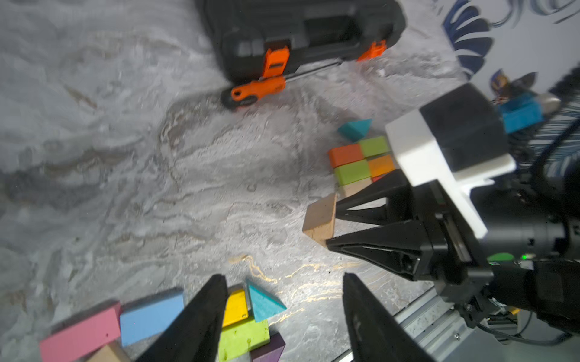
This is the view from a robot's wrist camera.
Q: the move, not forward, that aims the claw at the red block at (79, 340) (millimetres)?
A: Needs 203 millimeters left and 142 millimeters down to point at the red block at (79, 340).
Q: fingers to the orange block at (345, 155) how far
[millimetres]
A: That's about 281 millimeters.
Q: How would the gripper need to translate, in its own coordinates, for its tips to touch the teal triangle at (266, 306) (millimetres)?
A: Go 23 millimeters left, 157 millimeters down and 86 millimeters forward.
Q: What's the lateral misalignment of the lime green block at (351, 172) relative to the jaws (millimetres)?
A: My estimate is 111 millimeters right.
Q: How far back from the lens is the lime green block at (351, 172) (millimetres)?
A: Close to 341 millimeters.
Q: I'd like the distance from the camera to the red block at (79, 340). [millimetres]
A: Around 200 millimeters.
